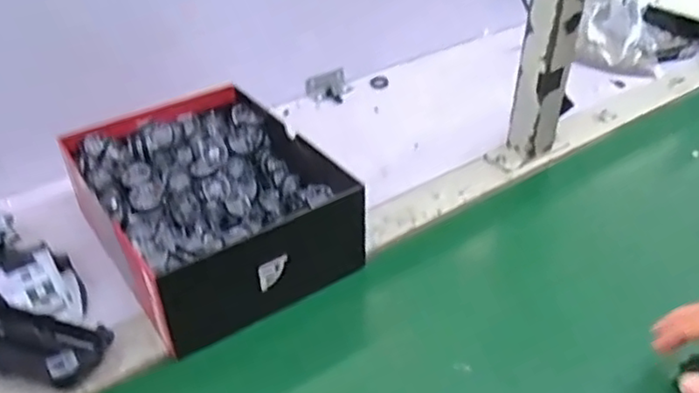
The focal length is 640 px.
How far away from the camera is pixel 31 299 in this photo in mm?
517

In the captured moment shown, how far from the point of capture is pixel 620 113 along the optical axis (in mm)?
791

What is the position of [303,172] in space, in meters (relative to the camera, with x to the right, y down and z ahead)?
(-0.044, -0.023, 0.607)

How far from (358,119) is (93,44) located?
28.78 inches

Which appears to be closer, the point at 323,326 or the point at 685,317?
the point at 685,317

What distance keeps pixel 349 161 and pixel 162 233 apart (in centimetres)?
25.9

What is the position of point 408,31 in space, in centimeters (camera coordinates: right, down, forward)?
(8.9, -24.9, 96.1)

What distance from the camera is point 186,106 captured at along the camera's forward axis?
0.657 m

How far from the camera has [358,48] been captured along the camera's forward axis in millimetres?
1009

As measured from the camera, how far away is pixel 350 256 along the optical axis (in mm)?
562

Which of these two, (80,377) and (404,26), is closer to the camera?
(80,377)

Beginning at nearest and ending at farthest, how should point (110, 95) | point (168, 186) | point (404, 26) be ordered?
1. point (168, 186)
2. point (404, 26)
3. point (110, 95)

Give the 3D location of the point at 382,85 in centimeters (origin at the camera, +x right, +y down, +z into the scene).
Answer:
(4.4, -14.9, 85.7)

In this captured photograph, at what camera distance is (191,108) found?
0.661m

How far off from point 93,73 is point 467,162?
88.3 cm

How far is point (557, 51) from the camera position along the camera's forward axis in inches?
24.89

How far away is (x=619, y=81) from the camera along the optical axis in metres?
0.859

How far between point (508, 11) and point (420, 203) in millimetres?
365

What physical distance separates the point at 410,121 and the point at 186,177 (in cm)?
29.6

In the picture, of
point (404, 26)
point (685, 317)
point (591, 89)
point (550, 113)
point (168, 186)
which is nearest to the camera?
point (685, 317)

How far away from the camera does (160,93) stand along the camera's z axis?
1.317 m

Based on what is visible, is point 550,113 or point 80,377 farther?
point 550,113

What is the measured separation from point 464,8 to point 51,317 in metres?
0.665
